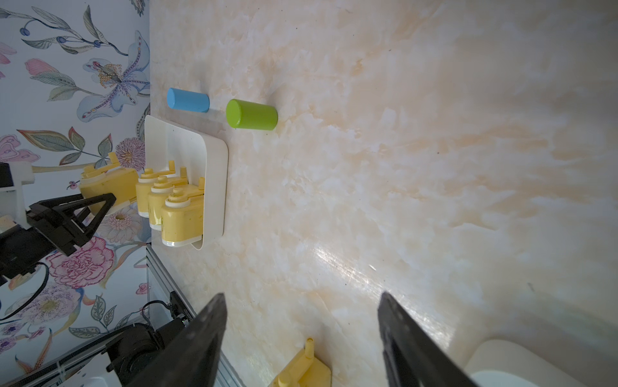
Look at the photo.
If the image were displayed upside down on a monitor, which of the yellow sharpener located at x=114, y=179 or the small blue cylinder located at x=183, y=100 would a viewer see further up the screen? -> the yellow sharpener
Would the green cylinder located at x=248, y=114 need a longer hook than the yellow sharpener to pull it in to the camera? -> no
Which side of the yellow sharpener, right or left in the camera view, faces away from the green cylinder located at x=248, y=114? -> left
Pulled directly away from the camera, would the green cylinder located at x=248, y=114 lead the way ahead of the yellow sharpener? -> no
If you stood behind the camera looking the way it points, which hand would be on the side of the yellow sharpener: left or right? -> left
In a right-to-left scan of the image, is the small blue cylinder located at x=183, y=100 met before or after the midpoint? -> after
